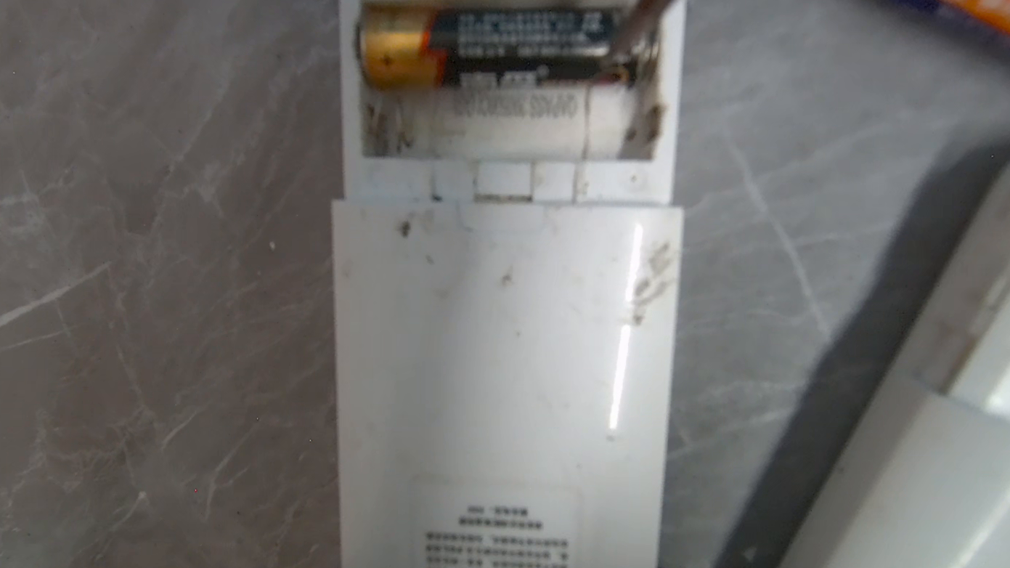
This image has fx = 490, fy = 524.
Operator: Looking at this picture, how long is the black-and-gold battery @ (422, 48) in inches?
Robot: approximately 1.5 inches
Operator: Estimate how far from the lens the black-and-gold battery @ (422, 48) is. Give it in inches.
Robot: approximately 2.9 inches
